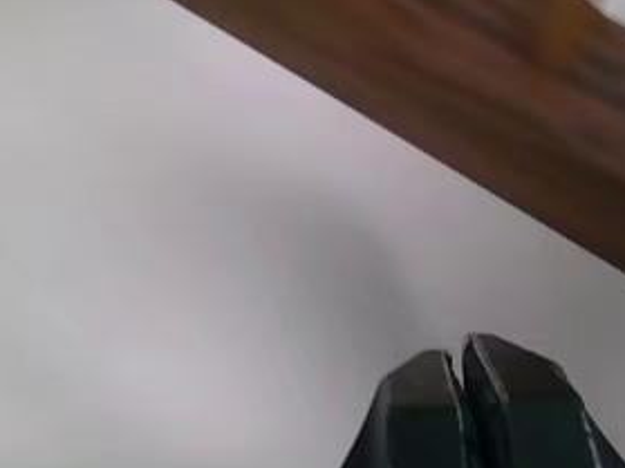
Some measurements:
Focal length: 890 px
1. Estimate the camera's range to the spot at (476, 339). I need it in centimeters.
I'd say 9.3 cm.
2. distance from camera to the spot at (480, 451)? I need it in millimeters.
It's 75 mm away.
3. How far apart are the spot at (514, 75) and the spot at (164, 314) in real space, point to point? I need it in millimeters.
Straight line: 66 mm.
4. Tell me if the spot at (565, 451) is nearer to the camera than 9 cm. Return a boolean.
true
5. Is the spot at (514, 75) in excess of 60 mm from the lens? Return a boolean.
true
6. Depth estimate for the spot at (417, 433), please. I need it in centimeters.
Somewhere near 7.2 cm.
